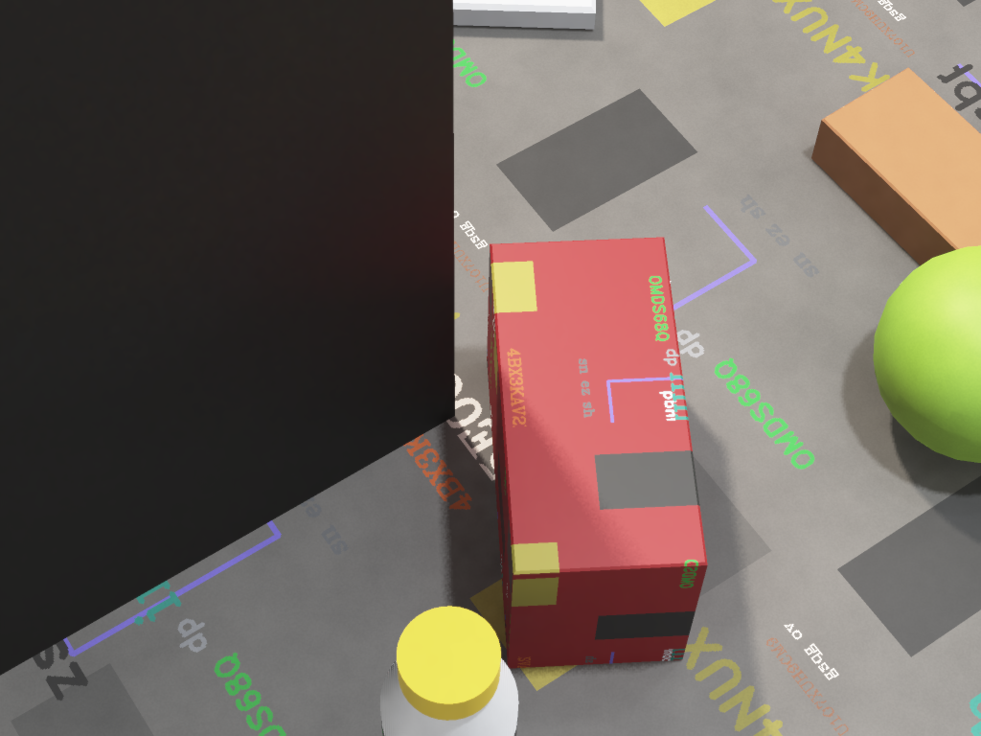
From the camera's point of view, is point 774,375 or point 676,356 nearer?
point 676,356

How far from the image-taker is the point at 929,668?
0.656 metres

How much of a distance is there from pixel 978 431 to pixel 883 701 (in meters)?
0.101

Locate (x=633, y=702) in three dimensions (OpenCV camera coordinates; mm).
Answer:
(50, 117, 648)

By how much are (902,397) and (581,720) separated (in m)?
0.163

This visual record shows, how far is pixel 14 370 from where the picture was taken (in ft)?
1.708

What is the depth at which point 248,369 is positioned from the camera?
0.594m

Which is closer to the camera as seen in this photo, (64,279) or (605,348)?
(64,279)

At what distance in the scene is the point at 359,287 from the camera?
1.955 ft

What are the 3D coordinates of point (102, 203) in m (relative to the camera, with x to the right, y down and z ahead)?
(-0.102, -0.043, 0.488)

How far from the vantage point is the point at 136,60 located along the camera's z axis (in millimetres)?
455

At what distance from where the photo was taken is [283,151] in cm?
51.8

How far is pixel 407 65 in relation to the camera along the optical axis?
522 millimetres

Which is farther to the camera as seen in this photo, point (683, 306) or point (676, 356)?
point (683, 306)

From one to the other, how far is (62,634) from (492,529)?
0.158 meters

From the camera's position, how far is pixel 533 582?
592 millimetres

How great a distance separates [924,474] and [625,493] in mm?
153
